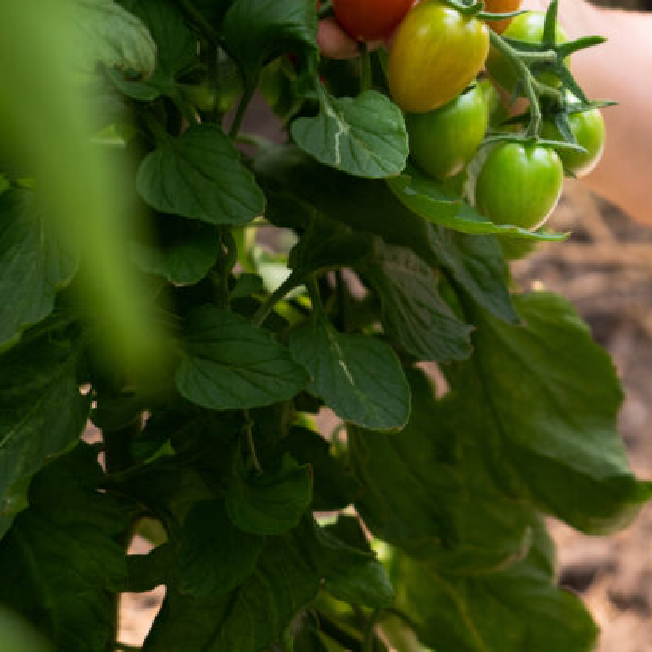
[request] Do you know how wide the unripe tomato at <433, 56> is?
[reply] 0.034 metres
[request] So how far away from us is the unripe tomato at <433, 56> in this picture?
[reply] 0.800 metres
